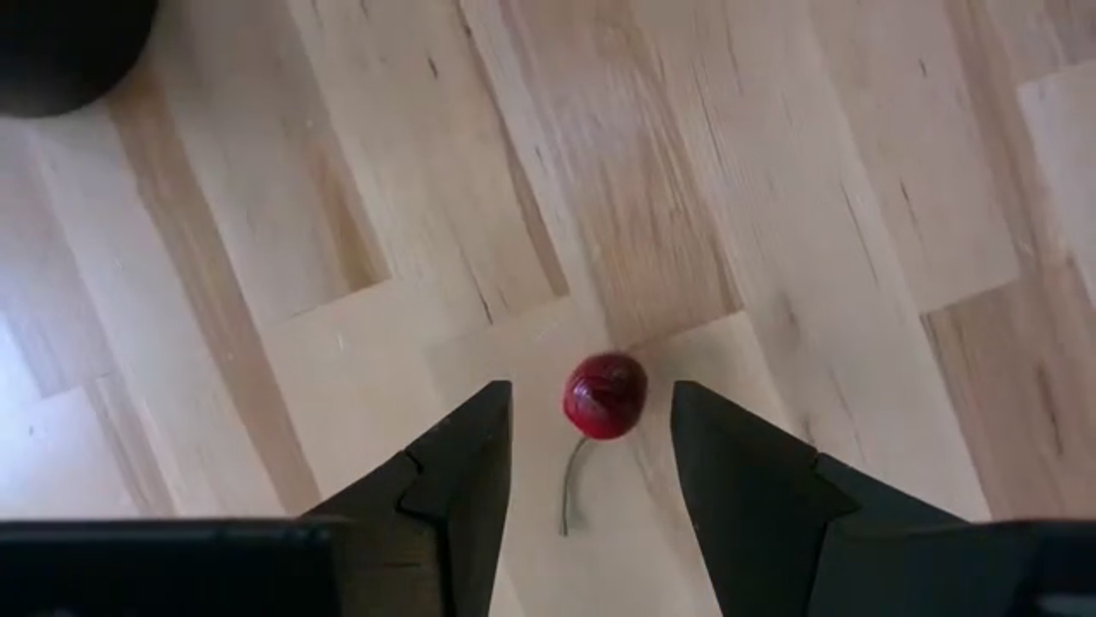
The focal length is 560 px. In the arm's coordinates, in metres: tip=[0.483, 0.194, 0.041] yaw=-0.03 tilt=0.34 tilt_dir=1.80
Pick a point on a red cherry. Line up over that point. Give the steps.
Red cherry: at (603, 393)
Where the gripper would land: (602, 387)
Error right in the picture ≈ 0.000 m
Error up in the picture ≈ -0.002 m
Picture right, in the arm's axes = (cos(yaw), sin(yaw)) = (cos(-0.03), sin(-0.03)) = (1.000, -0.030)
Picture up, in the arm's axes = (-sin(yaw), cos(yaw)) = (0.030, 1.000)
Move = error right × picture right + error up × picture up = 0.000 × (1.000, -0.030) + (-0.002) × (0.030, 1.000) = (0.000, -0.002) m
Target = tip + move = (0.483, 0.194) + (0.000, -0.002) = (0.483, 0.192) m
Length of the move = √(0.000² + (-0.002)²) = 0.002 m
Lined up before the move (within 0.02 m)? 0.002 < 0.02, so yes
